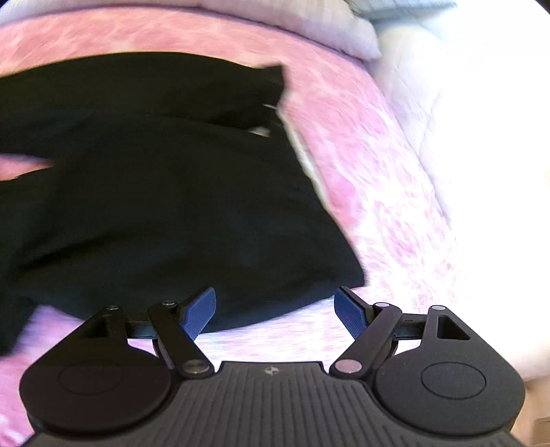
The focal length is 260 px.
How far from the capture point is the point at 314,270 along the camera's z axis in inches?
10.70

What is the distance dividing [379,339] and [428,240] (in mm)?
409

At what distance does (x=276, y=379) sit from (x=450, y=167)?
59.2cm

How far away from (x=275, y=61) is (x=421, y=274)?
51.7 cm

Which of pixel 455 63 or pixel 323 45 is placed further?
pixel 323 45

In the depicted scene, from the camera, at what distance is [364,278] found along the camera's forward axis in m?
0.30

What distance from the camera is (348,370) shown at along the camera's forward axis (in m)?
0.06

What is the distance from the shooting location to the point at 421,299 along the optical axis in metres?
0.34

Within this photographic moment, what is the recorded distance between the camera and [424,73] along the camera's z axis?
0.49 m

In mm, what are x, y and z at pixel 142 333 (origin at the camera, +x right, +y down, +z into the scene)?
(-50, 35, 81)

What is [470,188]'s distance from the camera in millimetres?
419

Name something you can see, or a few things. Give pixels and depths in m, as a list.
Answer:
- bedspread (378,179): 0.413 m
- grey-white pillow (329,31): 0.571 m

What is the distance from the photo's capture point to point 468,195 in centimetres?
42.3

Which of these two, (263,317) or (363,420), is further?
(263,317)

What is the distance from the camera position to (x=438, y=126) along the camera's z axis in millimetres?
479

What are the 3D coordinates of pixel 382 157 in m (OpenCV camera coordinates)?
(0.204, -0.154, 0.457)

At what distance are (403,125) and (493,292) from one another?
1.511 ft

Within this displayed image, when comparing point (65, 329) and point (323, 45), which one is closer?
point (65, 329)
